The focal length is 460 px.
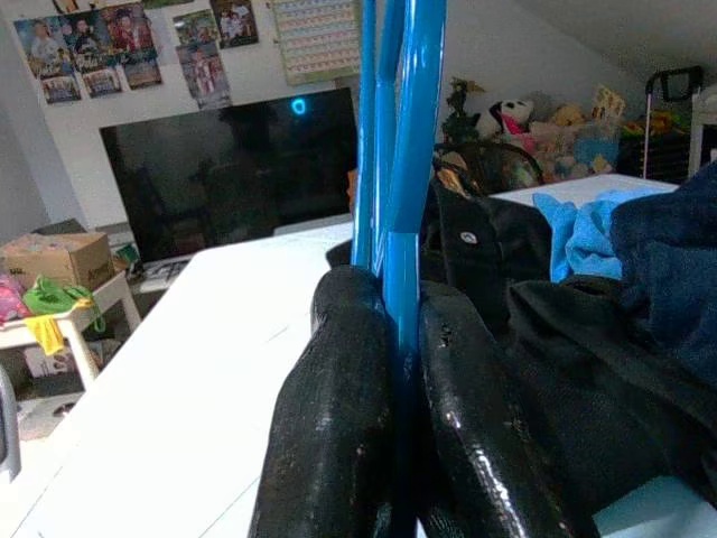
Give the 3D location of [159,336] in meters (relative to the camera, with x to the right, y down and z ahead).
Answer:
(-0.251, 0.087, 0.559)

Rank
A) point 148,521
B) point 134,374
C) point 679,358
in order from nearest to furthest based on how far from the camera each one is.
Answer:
point 679,358 → point 148,521 → point 134,374

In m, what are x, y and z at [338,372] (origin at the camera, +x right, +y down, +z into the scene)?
(-0.003, 0.014, 0.062)

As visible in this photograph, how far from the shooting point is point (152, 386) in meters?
0.45

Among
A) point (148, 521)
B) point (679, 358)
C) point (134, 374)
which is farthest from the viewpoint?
point (134, 374)

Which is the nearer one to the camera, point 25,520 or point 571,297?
point 571,297

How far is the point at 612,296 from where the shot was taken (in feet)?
0.71

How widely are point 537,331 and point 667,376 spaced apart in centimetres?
5.4

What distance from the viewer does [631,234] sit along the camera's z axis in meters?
0.23

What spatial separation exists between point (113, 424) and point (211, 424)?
0.313 ft

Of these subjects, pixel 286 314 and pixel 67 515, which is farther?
pixel 286 314

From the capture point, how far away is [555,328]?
215 mm

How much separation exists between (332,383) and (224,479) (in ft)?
0.99

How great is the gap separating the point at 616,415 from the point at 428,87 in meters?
0.19

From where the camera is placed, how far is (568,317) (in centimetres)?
21.1

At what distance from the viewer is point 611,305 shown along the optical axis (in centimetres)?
21.0

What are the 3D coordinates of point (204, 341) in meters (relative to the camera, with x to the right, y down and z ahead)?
(-0.185, 0.087, 0.530)

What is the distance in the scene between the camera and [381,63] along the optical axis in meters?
0.12

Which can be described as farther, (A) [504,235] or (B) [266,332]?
(B) [266,332]

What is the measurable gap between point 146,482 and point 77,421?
134mm

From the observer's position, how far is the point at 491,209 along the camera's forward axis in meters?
0.34

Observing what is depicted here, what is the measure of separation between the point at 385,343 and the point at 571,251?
25.6 cm

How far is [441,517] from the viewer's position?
0.06 m
